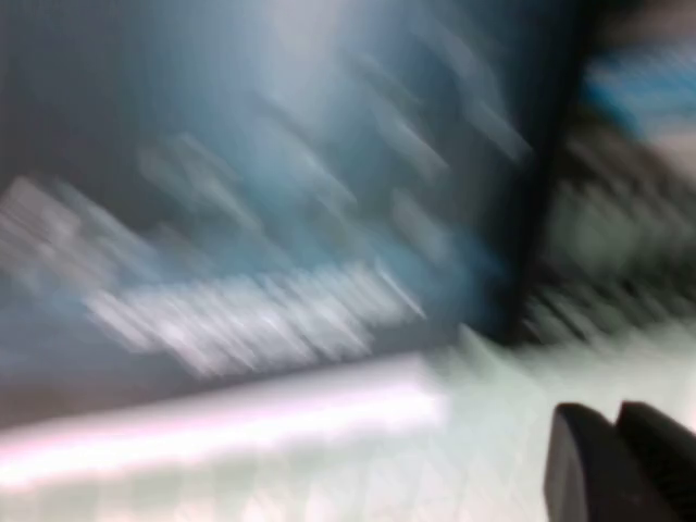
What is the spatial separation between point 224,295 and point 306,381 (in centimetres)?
6.2

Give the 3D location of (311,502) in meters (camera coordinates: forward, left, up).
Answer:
(0.396, 0.017, -0.140)

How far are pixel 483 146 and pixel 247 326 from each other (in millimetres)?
137

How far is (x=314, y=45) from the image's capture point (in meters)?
0.262

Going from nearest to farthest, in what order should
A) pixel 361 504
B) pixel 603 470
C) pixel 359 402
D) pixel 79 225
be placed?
1. pixel 603 470
2. pixel 79 225
3. pixel 359 402
4. pixel 361 504

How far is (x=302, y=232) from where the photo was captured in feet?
0.919

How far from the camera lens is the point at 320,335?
0.301 metres

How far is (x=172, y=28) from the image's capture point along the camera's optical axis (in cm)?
23.9

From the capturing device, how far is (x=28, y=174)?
0.760 ft

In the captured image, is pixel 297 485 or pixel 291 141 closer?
pixel 291 141

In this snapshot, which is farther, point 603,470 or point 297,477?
point 297,477

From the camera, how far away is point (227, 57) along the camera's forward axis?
24.9 cm

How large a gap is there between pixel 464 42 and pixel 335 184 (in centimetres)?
8.4

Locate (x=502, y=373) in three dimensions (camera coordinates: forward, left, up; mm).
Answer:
(428, -106, -68)

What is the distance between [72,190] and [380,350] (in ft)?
0.513

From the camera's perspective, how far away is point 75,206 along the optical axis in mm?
240

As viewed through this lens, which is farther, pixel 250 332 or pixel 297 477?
pixel 297 477

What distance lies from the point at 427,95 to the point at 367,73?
1.23 inches

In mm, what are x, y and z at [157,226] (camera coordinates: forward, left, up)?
(254, 70, 16)

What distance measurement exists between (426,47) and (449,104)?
2.7 centimetres

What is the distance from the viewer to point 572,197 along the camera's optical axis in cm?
33.5

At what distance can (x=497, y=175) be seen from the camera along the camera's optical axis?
31.4 cm

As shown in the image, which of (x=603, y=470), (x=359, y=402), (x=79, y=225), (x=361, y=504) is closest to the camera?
(x=603, y=470)
